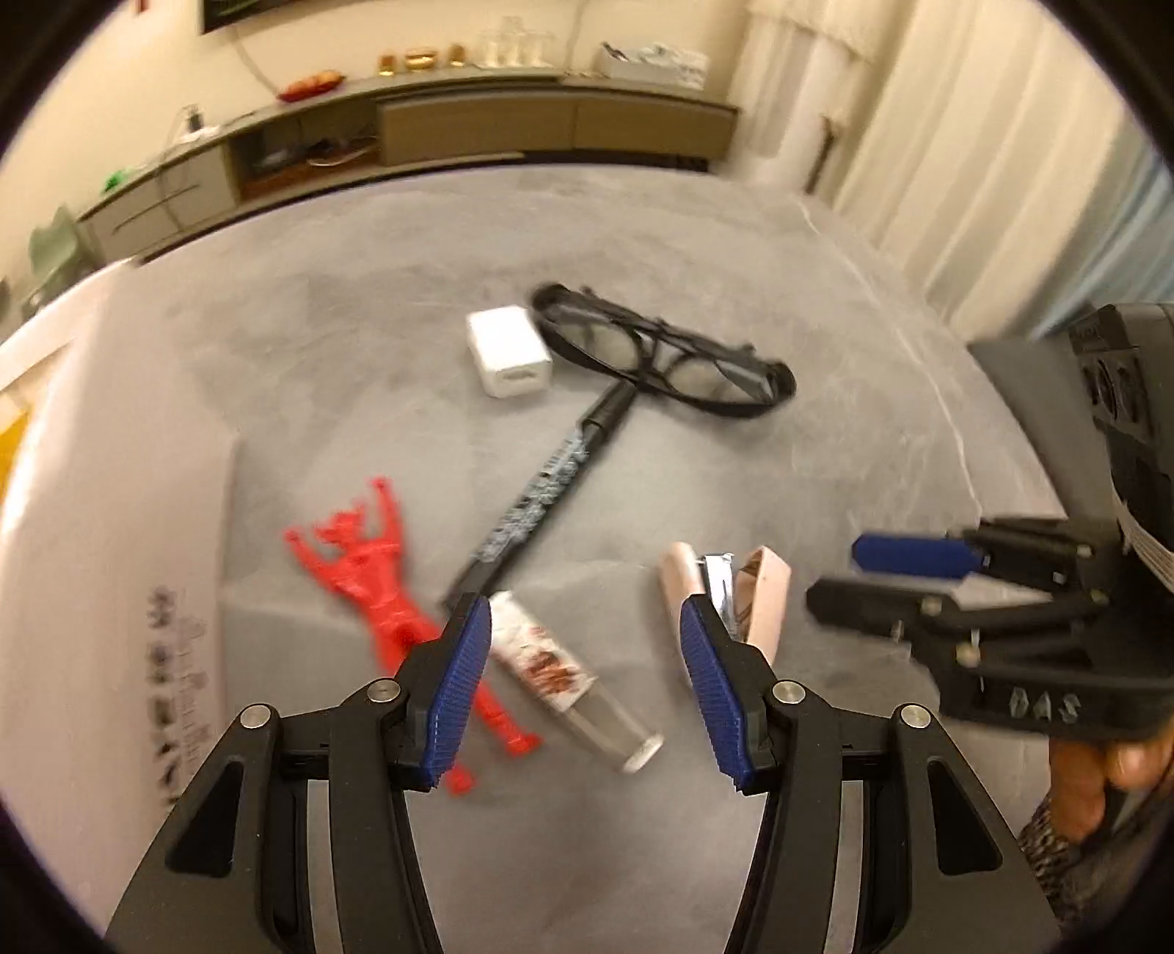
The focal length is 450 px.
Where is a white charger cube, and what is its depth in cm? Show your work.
Position in the image: (505, 353)
Edges: (474, 360), (543, 342)
Apparent span = sqrt((543 - 474)^2 + (360 - 342)^2) = 71 px
Physical span: about 3.5 cm
Distance from the camera = focal length * physical span / apparent span = 450 * 3.5 / 71 = 22.2 cm
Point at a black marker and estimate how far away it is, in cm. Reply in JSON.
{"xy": [544, 499], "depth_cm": 18.7}
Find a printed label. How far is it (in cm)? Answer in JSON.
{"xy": [558, 668], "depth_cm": 15.2}
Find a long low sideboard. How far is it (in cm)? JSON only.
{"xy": [476, 125], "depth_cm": 98.1}
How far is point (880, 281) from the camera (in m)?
0.37
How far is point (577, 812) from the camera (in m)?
0.13
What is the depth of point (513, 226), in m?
0.32
